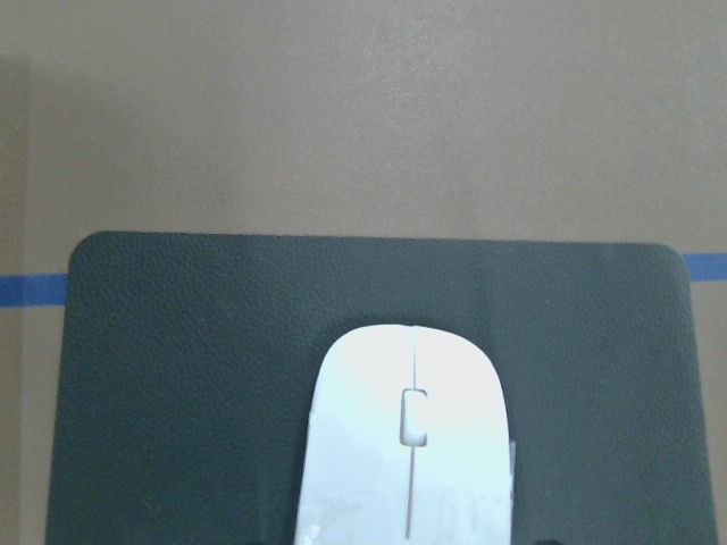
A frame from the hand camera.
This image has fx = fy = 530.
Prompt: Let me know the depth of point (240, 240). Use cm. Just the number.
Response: 17.1

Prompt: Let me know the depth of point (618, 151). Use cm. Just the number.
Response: 19.0

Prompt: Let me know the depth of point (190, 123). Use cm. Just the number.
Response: 17.7

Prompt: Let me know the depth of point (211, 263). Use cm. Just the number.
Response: 16.9

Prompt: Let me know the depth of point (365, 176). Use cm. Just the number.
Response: 17.9

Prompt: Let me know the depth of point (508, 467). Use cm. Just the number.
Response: 15.2

